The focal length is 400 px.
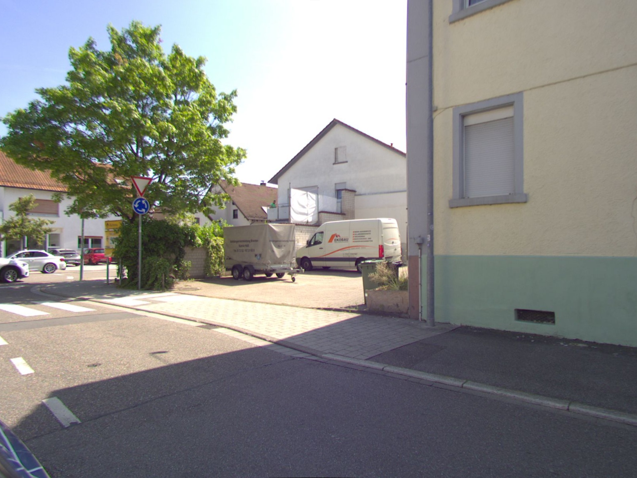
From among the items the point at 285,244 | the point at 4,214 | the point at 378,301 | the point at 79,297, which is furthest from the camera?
the point at 4,214

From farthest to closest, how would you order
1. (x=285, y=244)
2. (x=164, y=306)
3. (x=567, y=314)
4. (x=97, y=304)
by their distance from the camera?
(x=285, y=244)
(x=97, y=304)
(x=164, y=306)
(x=567, y=314)

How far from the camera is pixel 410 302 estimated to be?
8.04 meters

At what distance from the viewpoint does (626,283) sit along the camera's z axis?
18.4 feet

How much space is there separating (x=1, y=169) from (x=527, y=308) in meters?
43.4

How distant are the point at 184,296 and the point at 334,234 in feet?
30.6

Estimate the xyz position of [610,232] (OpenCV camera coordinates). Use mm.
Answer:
(4239, -90, 5777)

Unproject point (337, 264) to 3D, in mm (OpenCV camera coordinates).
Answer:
(925, 1276, 20155)

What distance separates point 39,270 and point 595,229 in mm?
27608

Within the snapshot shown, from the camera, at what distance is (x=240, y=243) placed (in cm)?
1732

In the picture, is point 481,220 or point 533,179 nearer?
point 533,179

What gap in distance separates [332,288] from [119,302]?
6789 mm

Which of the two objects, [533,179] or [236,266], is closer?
[533,179]

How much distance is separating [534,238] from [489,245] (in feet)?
2.32

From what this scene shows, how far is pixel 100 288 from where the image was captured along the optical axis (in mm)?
15270

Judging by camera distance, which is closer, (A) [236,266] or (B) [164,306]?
(B) [164,306]

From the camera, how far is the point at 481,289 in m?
6.92

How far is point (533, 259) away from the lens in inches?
251

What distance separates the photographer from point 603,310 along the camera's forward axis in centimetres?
577

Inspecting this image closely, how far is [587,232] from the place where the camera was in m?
5.94

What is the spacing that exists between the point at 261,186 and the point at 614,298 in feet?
176

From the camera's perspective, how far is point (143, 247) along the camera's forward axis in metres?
15.4

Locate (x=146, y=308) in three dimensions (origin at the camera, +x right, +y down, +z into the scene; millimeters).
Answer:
(-4544, 1771, 10484)
